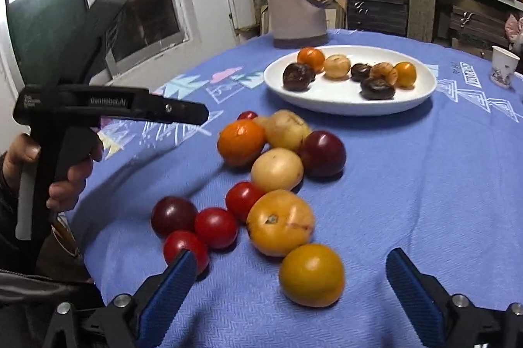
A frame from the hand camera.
Q: Confirm or deny: the yellow-orange fruit near (312,274) is wider than 19 mm.
A: yes
